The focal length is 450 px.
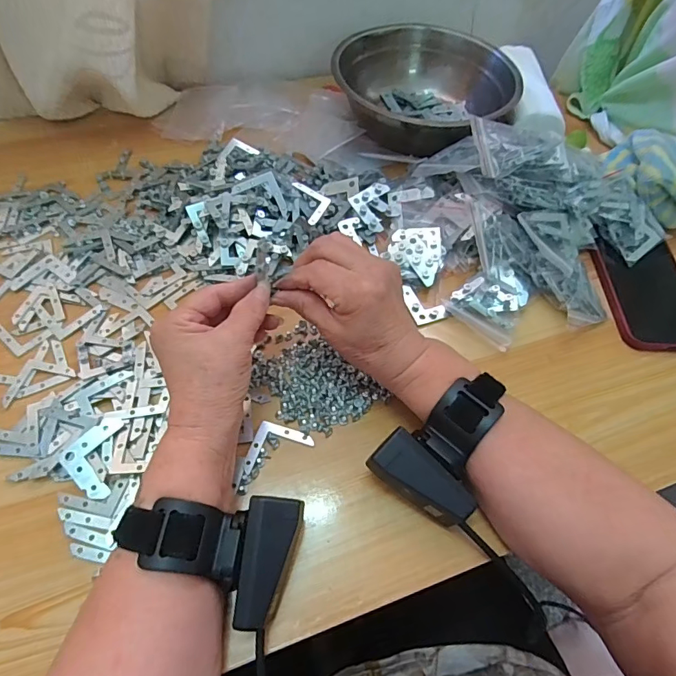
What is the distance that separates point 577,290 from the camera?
408 millimetres

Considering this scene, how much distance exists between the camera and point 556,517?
0.27 m

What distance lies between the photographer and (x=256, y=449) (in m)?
0.33

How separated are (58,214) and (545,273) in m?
0.48

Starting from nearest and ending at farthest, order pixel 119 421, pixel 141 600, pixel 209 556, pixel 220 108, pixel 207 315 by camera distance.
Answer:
pixel 141 600 → pixel 209 556 → pixel 207 315 → pixel 119 421 → pixel 220 108

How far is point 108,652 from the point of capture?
21.2 centimetres

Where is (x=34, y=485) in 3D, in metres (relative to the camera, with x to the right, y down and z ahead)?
(-0.211, 0.102, 0.312)

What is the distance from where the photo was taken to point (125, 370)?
1.169ft

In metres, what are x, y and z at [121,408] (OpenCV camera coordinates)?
(-0.162, 0.053, 0.337)

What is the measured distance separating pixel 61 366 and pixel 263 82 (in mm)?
460

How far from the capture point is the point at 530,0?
0.66 m

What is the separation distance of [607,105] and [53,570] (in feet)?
2.41

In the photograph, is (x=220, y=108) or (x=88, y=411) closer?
(x=88, y=411)

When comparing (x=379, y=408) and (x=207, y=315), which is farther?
(x=379, y=408)

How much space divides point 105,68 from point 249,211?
21.4cm

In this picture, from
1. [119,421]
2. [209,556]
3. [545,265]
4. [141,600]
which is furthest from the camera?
[545,265]

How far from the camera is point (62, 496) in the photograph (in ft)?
1.01

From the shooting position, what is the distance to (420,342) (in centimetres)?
31.7

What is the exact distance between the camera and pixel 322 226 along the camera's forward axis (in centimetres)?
45.3

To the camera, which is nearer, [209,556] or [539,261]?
[209,556]

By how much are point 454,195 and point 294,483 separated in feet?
1.05

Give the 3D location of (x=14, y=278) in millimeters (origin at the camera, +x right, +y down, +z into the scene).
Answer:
(-295, -54, 411)

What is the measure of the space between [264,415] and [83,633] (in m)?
0.17
